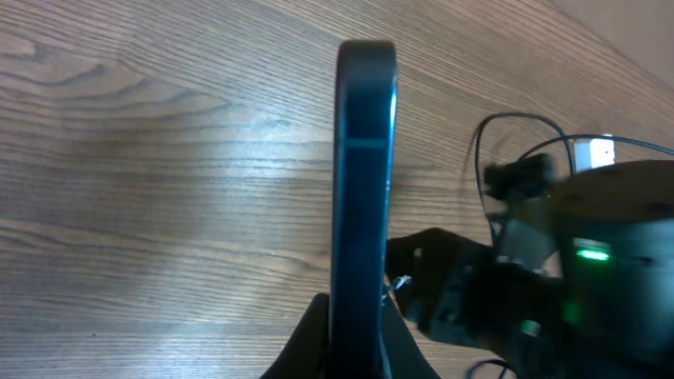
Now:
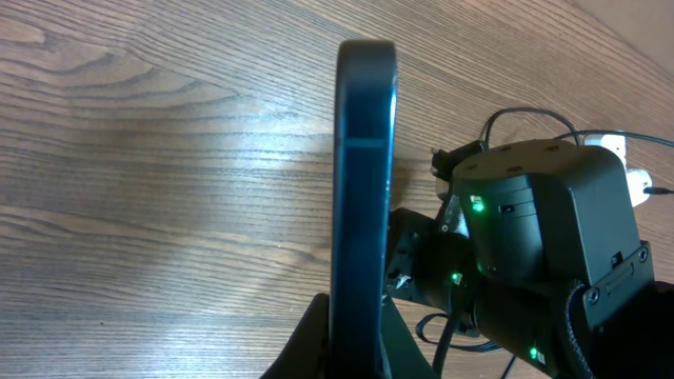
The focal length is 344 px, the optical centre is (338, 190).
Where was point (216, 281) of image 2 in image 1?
[209, 290]
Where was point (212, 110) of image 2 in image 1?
[203, 119]
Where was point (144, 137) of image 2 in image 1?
[136, 147]
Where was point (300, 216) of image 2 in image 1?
[294, 223]
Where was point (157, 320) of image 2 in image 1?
[150, 330]
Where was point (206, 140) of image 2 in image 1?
[198, 149]
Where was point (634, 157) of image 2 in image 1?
[623, 160]
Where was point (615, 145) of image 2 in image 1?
[604, 149]
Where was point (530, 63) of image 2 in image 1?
[519, 69]
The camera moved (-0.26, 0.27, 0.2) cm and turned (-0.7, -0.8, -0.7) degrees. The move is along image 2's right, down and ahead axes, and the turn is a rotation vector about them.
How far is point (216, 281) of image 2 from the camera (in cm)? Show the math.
Match in image 1: (209, 290)
Lens distortion: small
With the camera's turn undone = (209, 290) rotated by (0.7, 0.8, 0.7) degrees = (214, 283)
Parallax in x = 214 - 216 = -2 px, too small to triangulate
Depth ≈ 29.8 cm
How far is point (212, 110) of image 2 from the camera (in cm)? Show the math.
Match in image 1: (203, 119)
Lens distortion: small
With the camera's turn undone = (203, 119) rotated by (0.7, 0.8, 0.7) degrees = (209, 113)
Parallax in x = 209 - 212 = -3 px, too small to triangulate
Depth ≈ 28.2 cm
